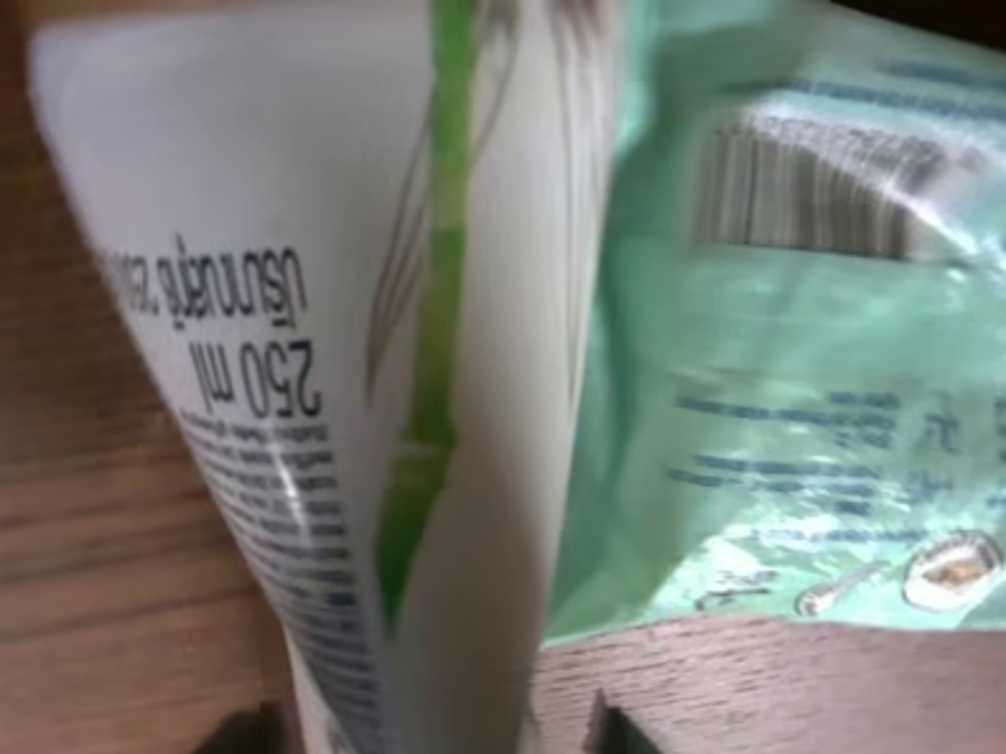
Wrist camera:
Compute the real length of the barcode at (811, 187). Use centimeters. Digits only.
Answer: 2
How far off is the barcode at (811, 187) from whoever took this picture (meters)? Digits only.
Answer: 0.08
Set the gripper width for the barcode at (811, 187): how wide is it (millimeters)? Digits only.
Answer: 12
